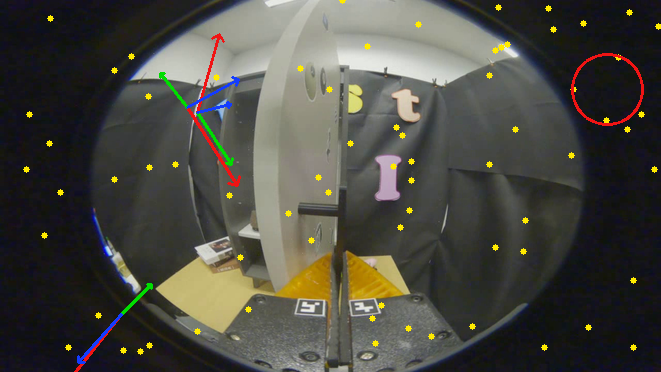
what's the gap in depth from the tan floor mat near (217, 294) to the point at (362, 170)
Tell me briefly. The point at (362, 170) sits 52.4 centimeters further back.
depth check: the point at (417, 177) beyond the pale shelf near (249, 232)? Yes.
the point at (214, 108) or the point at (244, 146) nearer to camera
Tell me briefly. I'd say the point at (244, 146).
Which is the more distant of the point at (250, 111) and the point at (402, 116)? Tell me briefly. The point at (402, 116) is further.
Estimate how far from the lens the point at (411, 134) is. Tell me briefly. Roughly 94.6 centimeters from the viewpoint.
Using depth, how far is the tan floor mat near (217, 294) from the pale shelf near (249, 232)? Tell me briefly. Roughly 42.6 centimeters in a straight line.
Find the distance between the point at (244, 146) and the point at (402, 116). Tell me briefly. It's about 93.1 centimeters.
